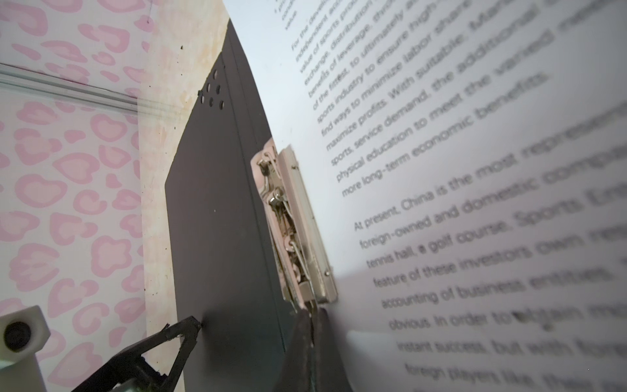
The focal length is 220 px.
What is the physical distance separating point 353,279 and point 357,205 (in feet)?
0.086

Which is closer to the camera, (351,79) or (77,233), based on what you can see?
(351,79)

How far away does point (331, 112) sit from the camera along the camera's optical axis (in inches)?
3.52

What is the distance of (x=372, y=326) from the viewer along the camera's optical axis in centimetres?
7.7

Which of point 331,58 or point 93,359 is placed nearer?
point 331,58

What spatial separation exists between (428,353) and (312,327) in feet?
0.127

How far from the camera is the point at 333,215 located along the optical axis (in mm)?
89

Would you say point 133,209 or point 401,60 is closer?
point 401,60

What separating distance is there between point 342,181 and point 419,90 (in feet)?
0.122

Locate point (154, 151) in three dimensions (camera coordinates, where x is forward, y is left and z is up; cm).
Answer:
(39.5, 28.2, 7.7)

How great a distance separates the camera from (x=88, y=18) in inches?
16.00

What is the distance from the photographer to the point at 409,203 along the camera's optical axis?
0.219 ft

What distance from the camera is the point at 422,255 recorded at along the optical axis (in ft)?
0.212

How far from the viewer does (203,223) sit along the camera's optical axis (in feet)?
0.672

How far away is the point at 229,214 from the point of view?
167 millimetres

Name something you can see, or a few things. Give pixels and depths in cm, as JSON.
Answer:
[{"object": "files", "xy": [475, 170], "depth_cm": 5.5}, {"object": "metal clip", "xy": [295, 220], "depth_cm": 10.2}]

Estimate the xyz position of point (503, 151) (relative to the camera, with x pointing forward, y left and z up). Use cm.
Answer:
(5.1, -4.5, 1.0)

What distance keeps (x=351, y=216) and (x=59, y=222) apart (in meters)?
0.701
